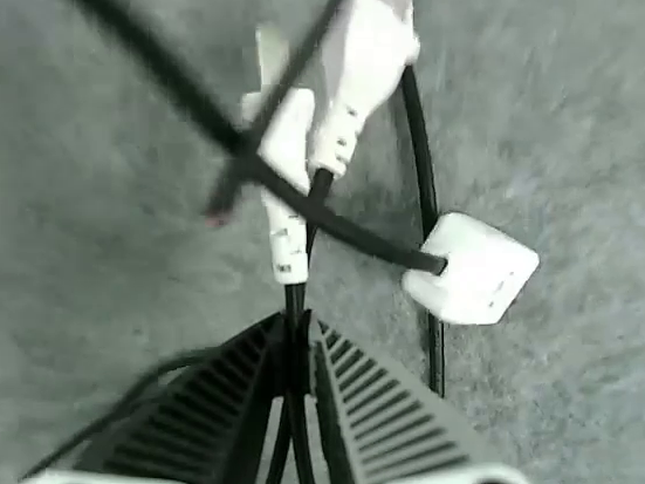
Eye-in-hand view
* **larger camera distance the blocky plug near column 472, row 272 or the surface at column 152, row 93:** The surface at column 152, row 93.
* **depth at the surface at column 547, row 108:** 18 cm.
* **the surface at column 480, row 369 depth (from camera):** 19 cm.
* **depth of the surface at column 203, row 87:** 20 cm.
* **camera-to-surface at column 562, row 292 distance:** 18 cm.
